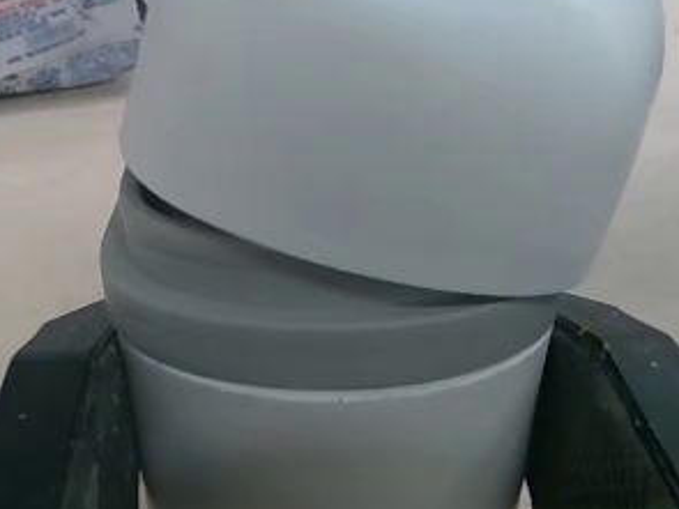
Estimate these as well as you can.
Question: Note to self: check how much farther point (x=143, y=468) is from the camera than point (x=496, y=111). [m] Reply in plain English.
Answer: The range offset of point (x=143, y=468) beyond point (x=496, y=111) is 0.022 m.

Question: Note to self: check how much farther point (x=5, y=12) is from the camera than point (x=206, y=256). [m] Reply in plain English.
Answer: The range offset of point (x=5, y=12) beyond point (x=206, y=256) is 0.257 m.

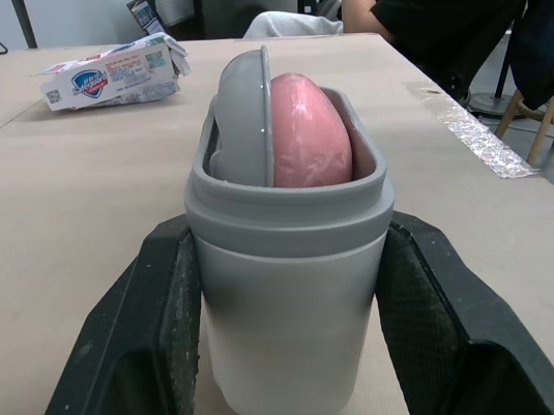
Question: Note to self: check how much farther point (x=522, y=286) is from the camera than point (x=248, y=299). [m] Reply in plain English.
Answer: The range offset of point (x=522, y=286) beyond point (x=248, y=299) is 0.089 m.

Question: Note to self: check how much farther point (x=522, y=301) is from the camera than point (x=342, y=283). [m] Reply in plain English.
Answer: The range offset of point (x=522, y=301) beyond point (x=342, y=283) is 0.084 m.

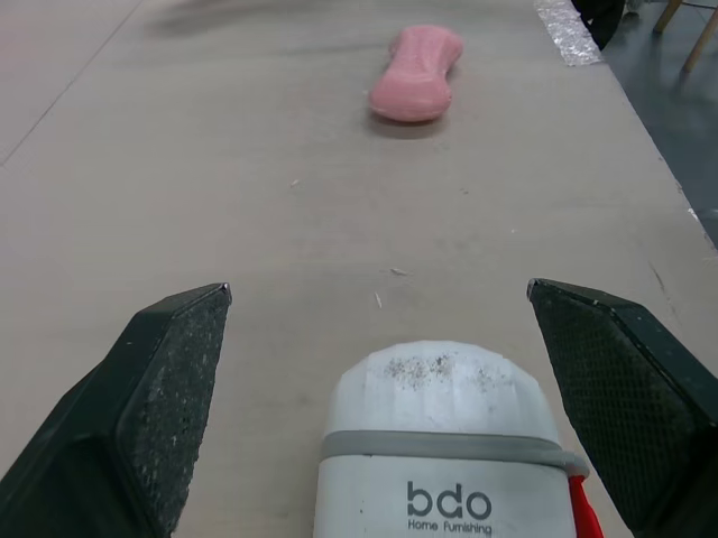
Question: Note to self: check how much farther point (x=325, y=65) is from the camera than point (x=542, y=124). [m] Reply in plain English.
Answer: The range offset of point (x=325, y=65) beyond point (x=542, y=124) is 0.065 m.

Question: Note to self: check how much farther point (x=324, y=174) is from the camera than point (x=132, y=519). [m] Reply in plain English.
Answer: The range offset of point (x=324, y=174) beyond point (x=132, y=519) is 0.178 m.

